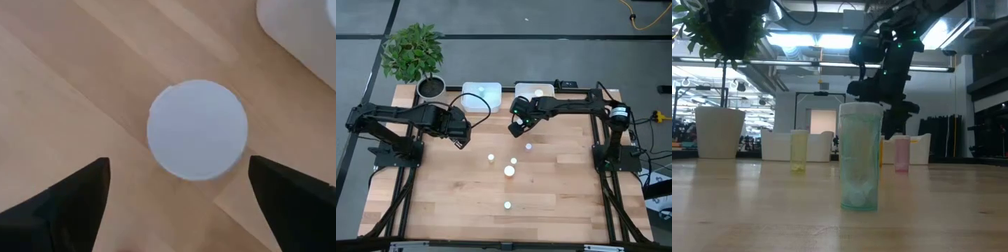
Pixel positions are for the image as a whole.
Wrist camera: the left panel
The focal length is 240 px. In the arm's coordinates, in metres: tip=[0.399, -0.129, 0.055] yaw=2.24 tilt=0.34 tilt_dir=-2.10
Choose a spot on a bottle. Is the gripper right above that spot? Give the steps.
Bottle: pixel (196, 128)
Going straight down, the gripper lands at: (180, 167)
Offset right in the picture ≈ 0.006 m
Offset up in the picture ≈ 0.018 m
Picture right, in the arm's axes = (cos(yaw), sin(yaw)) = (cos(2.24), sin(2.24)) = (-0.620, 0.784)
Picture up, in the arm's axes = (-sin(yaw), cos(yaw)) = (-0.784, -0.620)
Move = offset right × picture right + offset up × picture up = 0.006 × (-0.620, 0.784) + 0.018 × (-0.784, -0.620) = (-0.018, -0.006) m
Target = tip + move = (0.399, -0.129) + (-0.018, -0.006) = (0.381, -0.135) m
Distance to move = √((-0.018)² + (-0.006)²) = 0.019 m
Lined up (within 0.02 m)? 0.019 < 0.02, so yes
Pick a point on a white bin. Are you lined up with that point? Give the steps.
White bin: pixel (335, 47)
Going straight down, the gripper lands at: (180, 167)
Offset right in the picture ≈ 0.075 m
Offset up in the picture ≈ 0.058 m
Picture right, in the arm's axes = (cos(yaw), sin(yaw)) = (cos(2.24), sin(2.24)) = (-0.620, 0.784)
Picture up, in the arm's axes = (-sin(yaw), cos(yaw)) = (-0.784, -0.620)
Move = offset right × picture right + offset up × picture up = 0.075 × (-0.620, 0.784) + 0.058 × (-0.784, -0.620) = (-0.092, 0.023) m
Target = tip + move = (0.399, -0.129) + (-0.092, 0.023) = (0.307, -0.106) m
Distance to move = √((-0.092)² + 0.023²) = 0.095 m
Lined up (within 0.02 m)? 0.095 ≥ 0.02, so no
